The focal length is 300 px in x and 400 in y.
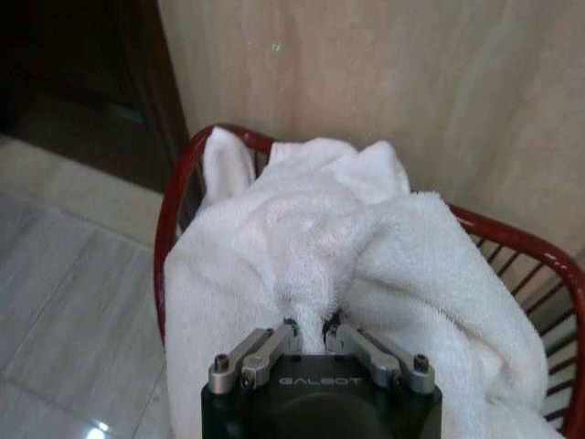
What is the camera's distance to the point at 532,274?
0.36m

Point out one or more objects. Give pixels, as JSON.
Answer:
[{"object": "hamper", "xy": [168, 209]}]

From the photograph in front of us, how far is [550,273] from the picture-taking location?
353 mm

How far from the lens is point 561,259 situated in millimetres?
325
